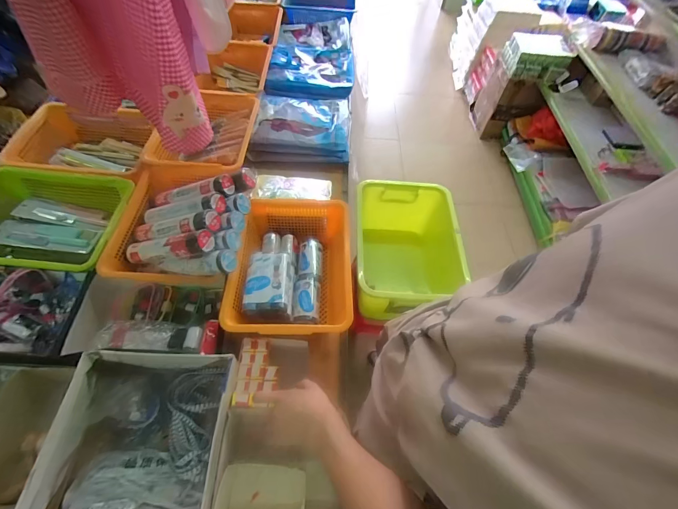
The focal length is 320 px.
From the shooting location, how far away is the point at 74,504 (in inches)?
21.58

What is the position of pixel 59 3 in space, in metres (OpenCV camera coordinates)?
(-0.480, -0.430, 0.553)

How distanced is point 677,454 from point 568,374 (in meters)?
0.062

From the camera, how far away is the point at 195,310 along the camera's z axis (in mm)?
784

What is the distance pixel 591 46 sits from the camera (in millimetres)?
1626

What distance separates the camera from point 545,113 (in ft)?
6.784

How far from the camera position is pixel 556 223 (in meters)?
1.773

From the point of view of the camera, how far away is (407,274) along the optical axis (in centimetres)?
163.3

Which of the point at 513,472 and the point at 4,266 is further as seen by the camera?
the point at 4,266

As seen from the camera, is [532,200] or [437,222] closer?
[437,222]

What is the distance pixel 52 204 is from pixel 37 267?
10.34 inches

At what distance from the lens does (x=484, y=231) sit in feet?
6.228

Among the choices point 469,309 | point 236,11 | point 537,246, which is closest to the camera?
point 469,309

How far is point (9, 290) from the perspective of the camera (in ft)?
2.277

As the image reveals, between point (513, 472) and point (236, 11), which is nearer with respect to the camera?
point (513, 472)

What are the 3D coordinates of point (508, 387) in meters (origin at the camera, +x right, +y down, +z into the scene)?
(0.130, 0.103, 0.248)

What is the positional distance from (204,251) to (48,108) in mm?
745

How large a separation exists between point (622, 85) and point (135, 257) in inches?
83.40

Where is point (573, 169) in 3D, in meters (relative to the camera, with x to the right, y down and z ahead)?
(1.376, -0.498, 1.893)

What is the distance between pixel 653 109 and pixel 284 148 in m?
1.779

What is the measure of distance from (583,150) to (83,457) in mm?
2425

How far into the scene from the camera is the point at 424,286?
1684 millimetres

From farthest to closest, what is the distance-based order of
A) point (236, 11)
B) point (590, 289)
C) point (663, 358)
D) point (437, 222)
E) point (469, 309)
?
1. point (236, 11)
2. point (437, 222)
3. point (469, 309)
4. point (590, 289)
5. point (663, 358)
